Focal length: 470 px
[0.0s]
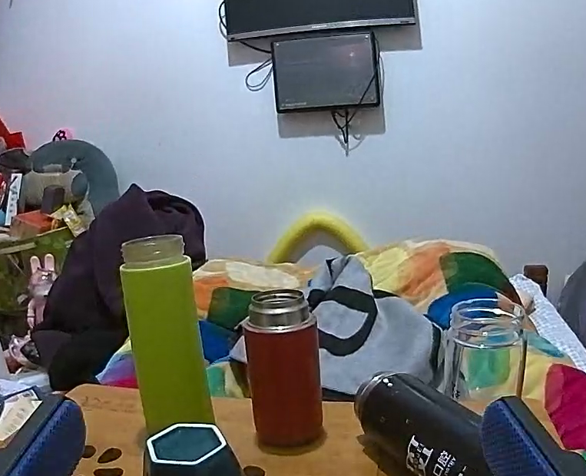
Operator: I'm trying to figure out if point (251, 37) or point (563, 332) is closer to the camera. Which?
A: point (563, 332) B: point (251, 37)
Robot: A
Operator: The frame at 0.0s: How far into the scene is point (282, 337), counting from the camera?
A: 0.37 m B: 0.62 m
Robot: A
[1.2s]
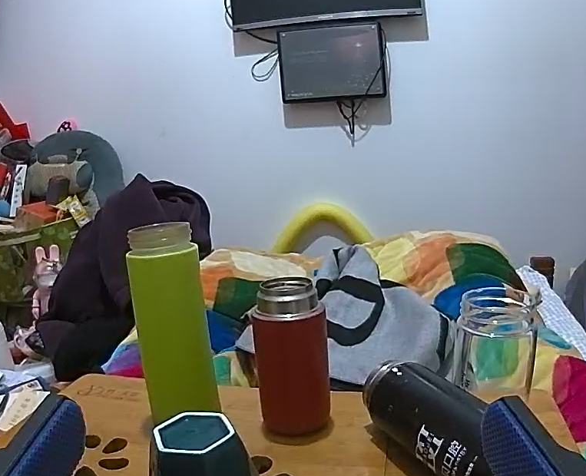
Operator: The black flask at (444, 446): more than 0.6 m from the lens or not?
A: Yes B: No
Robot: B
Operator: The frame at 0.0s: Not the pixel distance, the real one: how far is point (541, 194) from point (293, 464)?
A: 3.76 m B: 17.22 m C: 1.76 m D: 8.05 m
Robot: C
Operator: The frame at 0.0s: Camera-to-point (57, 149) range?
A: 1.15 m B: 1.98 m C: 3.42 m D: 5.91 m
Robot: B
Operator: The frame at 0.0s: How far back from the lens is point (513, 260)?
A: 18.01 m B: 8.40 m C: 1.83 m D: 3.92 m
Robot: C
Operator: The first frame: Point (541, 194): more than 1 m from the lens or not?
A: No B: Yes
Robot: B
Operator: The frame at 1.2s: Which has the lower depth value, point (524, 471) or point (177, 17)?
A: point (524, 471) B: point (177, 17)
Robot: A
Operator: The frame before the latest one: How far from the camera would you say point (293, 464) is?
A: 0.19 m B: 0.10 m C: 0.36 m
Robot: C
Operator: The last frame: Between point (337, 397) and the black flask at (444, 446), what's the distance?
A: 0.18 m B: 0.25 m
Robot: A
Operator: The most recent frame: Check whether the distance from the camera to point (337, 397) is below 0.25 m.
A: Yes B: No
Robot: B
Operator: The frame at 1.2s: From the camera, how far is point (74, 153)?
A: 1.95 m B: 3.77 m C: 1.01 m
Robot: A
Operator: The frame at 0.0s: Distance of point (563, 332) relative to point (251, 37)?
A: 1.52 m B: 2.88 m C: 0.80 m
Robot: A
